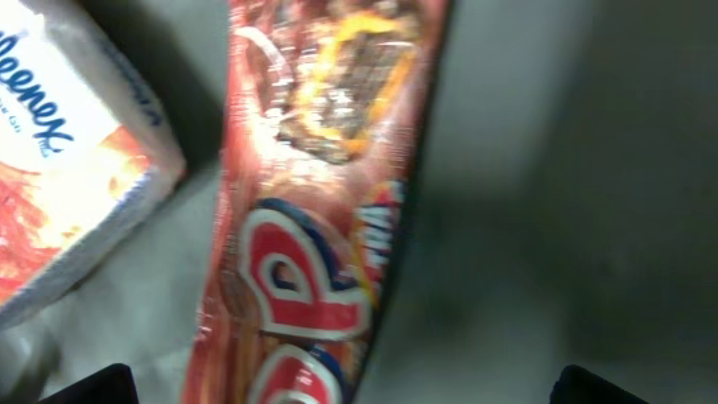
Input: How much up-down offset separates the red snack packet located at x=314, y=225 from the TCP's approach line in the tool frame (inches)? Format: JSON Positive means up.
Output: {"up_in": 1.4}
Input: How much further along its pointing direction must the tool tip go to reach the level of the red snack packet located at x=314, y=225 (inches)? Format: JSON
Output: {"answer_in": 0.5}
Input: The red snack packet located at x=314, y=225 sideways from the fingers: how far (inches)? Format: JSON Count right as positive.
Output: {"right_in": -0.2}
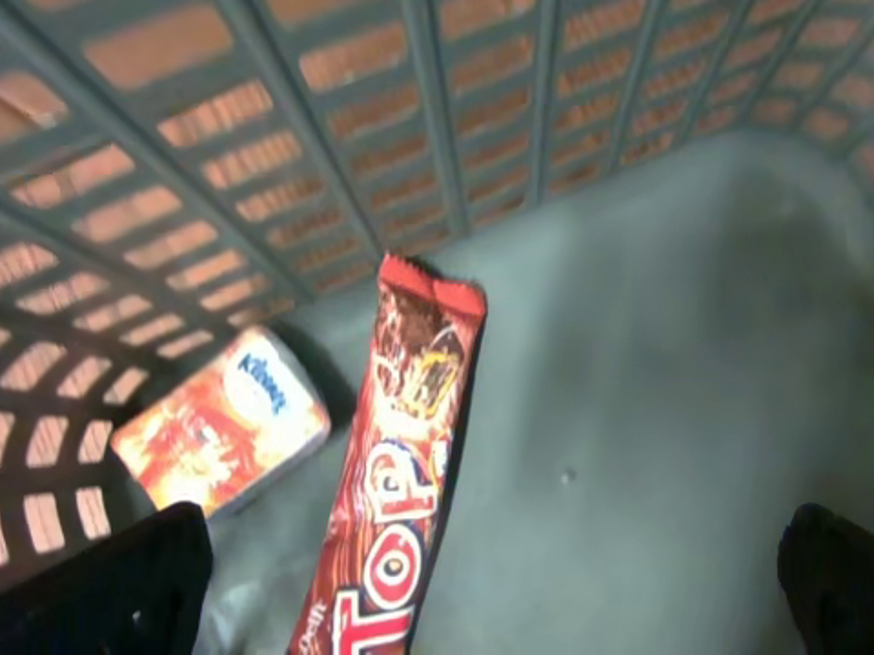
Input: How much further along its pointing direction must the tool tip go to reach the level of the orange snack packet located at x=221, y=423 (inches)? Format: JSON
Output: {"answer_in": 4.8}
Input: The orange snack packet located at x=221, y=423 sideways from the fingers: how far (inches)? Format: JSON Count right as positive.
Output: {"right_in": -4.2}
